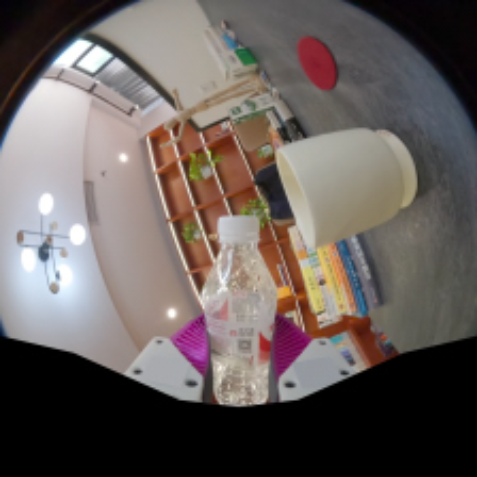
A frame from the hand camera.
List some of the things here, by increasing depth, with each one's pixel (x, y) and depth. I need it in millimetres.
white cup: [343, 184], 97 mm
book: [369, 288], 229 mm
book: [341, 248], 286 mm
book: [337, 262], 293 mm
book: [331, 314], 306 mm
book: [322, 254], 325 mm
book: [314, 292], 347 mm
wooden mannequin: [250, 86], 418 mm
book: [343, 343], 1256 mm
green potted plant: [265, 152], 2201 mm
green potted plant: [258, 207], 2224 mm
green potted plant: [201, 165], 2359 mm
wooden bookshelf: [231, 186], 2461 mm
green potted plant: [190, 231], 2480 mm

